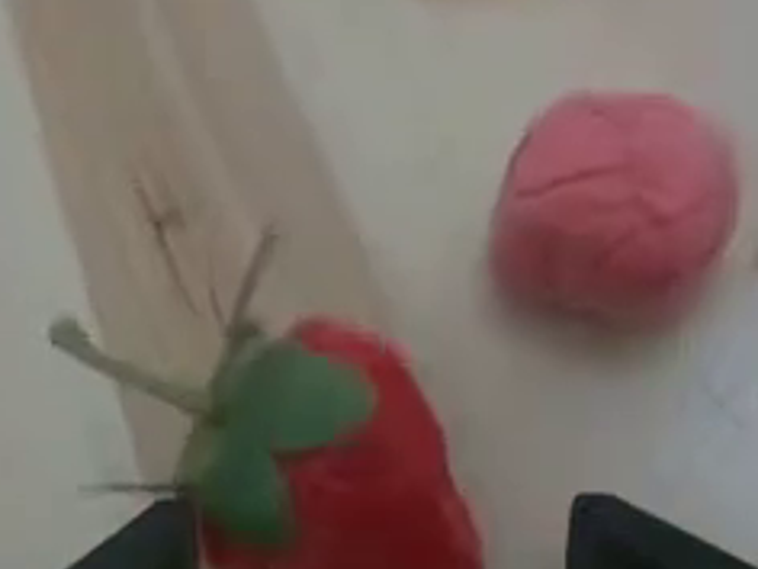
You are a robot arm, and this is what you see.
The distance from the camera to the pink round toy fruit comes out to eleven centimetres.
